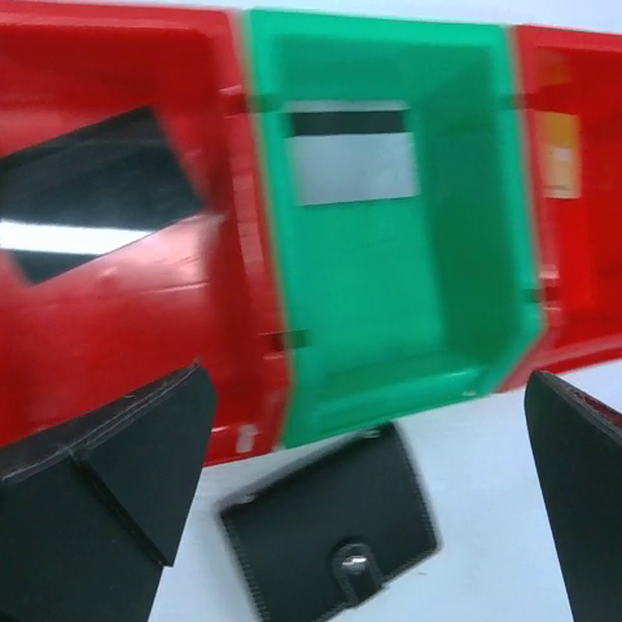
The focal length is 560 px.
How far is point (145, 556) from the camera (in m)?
0.108
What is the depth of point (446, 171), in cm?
29.4
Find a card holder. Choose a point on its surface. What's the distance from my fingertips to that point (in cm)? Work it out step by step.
Where the fingertips would meet: pixel (366, 380), depth ≈ 14.9 cm
Card holder: pixel (329, 525), depth ≈ 28.3 cm
Ahead = object depth − fingertip depth = 28.3 − 14.9 = 13.4 cm
Right of the fingertips ≈ -2.3 cm
Down from the fingertips ≈ 8.8 cm
Total distance = √(ahead² + right² + down²) = √(13.4² + (-2.3)² + 8.8²) = 16.2 cm
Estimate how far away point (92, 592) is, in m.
0.089
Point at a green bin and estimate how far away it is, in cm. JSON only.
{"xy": [398, 206], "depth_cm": 31.1}
